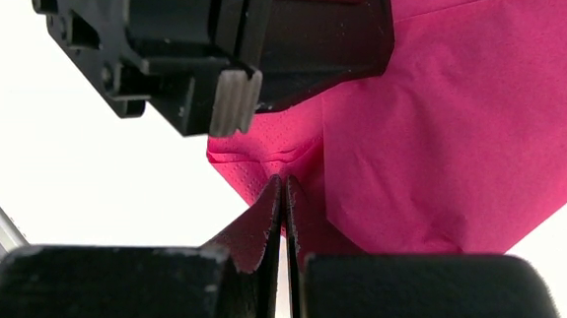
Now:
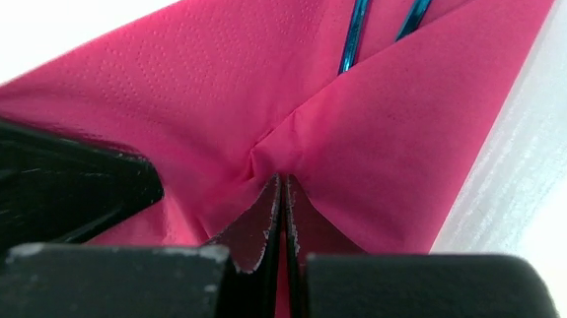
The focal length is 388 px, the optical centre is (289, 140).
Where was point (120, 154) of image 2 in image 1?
moved
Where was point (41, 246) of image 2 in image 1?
on the gripper
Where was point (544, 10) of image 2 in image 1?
out of view
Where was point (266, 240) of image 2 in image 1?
on the gripper
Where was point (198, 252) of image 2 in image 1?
on the gripper
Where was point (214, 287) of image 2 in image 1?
on the gripper
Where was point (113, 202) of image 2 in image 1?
moved
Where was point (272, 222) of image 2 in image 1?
on the gripper
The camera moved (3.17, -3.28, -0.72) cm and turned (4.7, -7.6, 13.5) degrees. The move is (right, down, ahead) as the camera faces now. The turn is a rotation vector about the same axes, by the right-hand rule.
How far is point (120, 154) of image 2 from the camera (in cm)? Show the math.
Match in image 1: it moved, so can't triangulate
Depth ~ 9.9 cm
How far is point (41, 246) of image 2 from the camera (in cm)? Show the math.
Match in image 1: it moves with the camera, so can't triangulate
Depth ~ 3.5 cm
